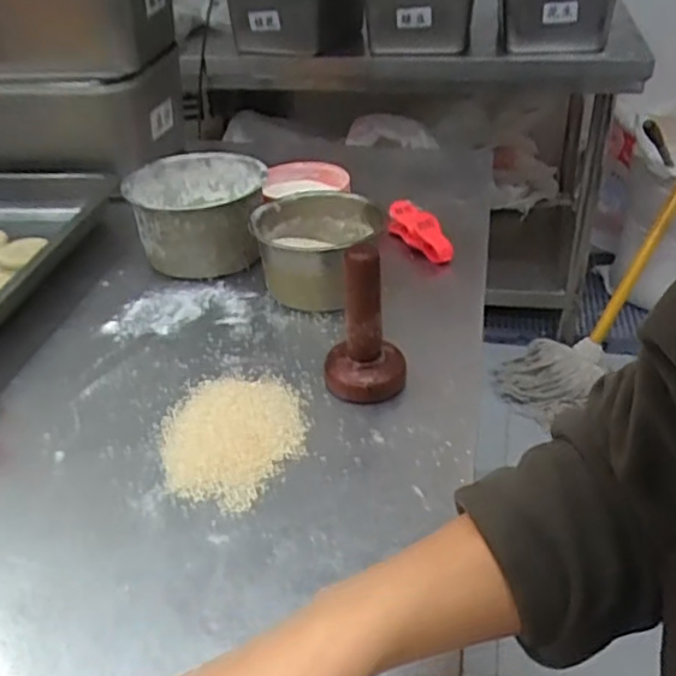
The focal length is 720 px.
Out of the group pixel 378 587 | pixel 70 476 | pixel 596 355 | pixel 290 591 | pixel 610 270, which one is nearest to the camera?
pixel 378 587

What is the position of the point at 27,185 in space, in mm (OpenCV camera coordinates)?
(-395, -193, 913)

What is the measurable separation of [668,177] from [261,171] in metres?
1.338

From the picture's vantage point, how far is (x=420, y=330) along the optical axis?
0.798 meters

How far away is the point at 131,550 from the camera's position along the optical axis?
476mm

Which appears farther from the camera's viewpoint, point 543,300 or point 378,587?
point 543,300

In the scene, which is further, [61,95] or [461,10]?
[461,10]

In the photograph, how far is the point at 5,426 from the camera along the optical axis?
1.925 ft

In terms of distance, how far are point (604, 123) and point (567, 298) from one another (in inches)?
17.26

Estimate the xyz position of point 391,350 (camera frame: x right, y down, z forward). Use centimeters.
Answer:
(4.6, 1.1, 62.1)

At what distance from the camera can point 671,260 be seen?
76.46 inches

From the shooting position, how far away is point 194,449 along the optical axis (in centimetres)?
54.6

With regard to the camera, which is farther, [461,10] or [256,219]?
[461,10]

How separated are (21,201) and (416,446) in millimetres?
663

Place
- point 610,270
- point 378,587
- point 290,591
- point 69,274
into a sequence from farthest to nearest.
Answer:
1. point 610,270
2. point 69,274
3. point 290,591
4. point 378,587

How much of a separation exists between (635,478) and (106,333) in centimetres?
51.3

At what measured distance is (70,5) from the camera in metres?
0.858

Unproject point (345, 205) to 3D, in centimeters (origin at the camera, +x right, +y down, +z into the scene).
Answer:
(0.8, -14.3, 77.3)

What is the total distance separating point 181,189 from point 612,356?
1332mm

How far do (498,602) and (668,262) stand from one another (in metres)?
1.825

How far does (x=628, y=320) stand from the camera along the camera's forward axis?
1.888 meters

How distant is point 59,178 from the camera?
2.934 ft

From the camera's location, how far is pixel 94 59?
98.0 cm
